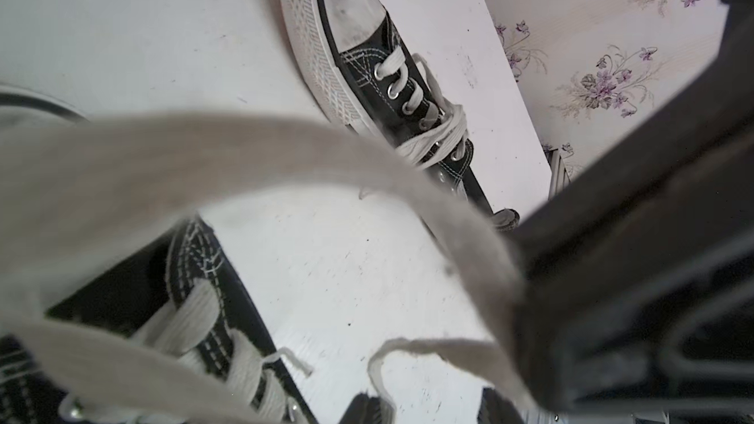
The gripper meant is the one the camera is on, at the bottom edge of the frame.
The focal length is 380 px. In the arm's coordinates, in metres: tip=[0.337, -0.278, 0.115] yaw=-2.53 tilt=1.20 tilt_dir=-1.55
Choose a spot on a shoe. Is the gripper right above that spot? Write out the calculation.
Shoe: pixel (374, 87)
Going straight down, the gripper lands at: (433, 407)
Offset right in the picture ~ 0.044 m (measured in the arm's xy plane; from this camera angle, the point appears left of the landing spot)
Offset up in the picture ~ 0.152 m
Picture right, in the arm's axes = (cos(yaw), sin(yaw)) = (cos(-2.53), sin(-2.53)) = (-0.819, -0.574)
Picture up, in the arm's axes = (-sin(yaw), cos(yaw)) = (0.574, -0.819)
Move = offset right * picture right + offset up * picture up = 0.044 * (-0.819, -0.574) + 0.152 * (0.574, -0.819) = (0.051, -0.150) m
Target = tip + move = (0.337, -0.278) + (0.051, -0.150) = (0.388, -0.428) m
Length of the move = sqrt(0.051**2 + (-0.150)**2) = 0.158 m
Lined up (within 0.02 m)? 0.158 >= 0.02, so no
